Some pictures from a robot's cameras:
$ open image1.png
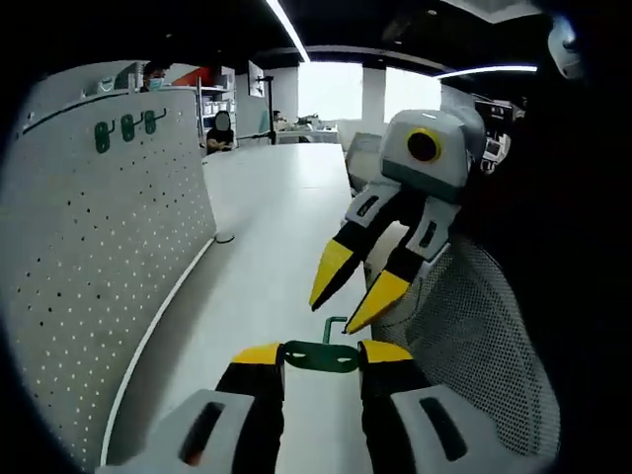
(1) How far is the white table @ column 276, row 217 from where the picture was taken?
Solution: ~0.575 m
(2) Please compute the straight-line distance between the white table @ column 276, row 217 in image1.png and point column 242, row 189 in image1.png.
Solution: ~0.320 m
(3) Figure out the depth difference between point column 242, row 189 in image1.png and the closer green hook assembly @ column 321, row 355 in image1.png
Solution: ~0.681 m
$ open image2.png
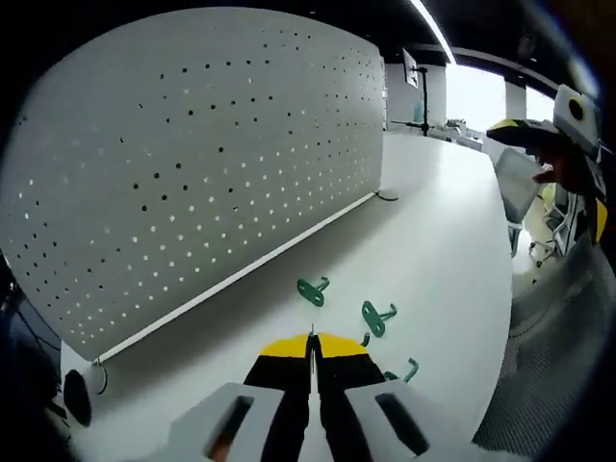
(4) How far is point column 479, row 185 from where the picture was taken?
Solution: ~0.540 m
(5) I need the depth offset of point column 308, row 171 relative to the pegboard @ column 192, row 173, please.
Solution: ~0.118 m
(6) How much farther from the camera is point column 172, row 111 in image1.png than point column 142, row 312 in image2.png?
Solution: 0.069 m
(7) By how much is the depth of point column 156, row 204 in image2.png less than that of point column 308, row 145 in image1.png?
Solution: 1.466 m
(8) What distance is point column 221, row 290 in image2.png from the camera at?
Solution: ~0.267 m
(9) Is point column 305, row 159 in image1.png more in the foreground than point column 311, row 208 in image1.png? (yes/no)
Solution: no
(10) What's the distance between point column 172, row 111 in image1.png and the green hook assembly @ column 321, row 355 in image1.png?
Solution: ~0.438 m
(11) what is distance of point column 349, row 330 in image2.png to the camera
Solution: ~0.209 m
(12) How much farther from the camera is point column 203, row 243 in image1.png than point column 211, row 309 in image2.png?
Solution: 0.206 m
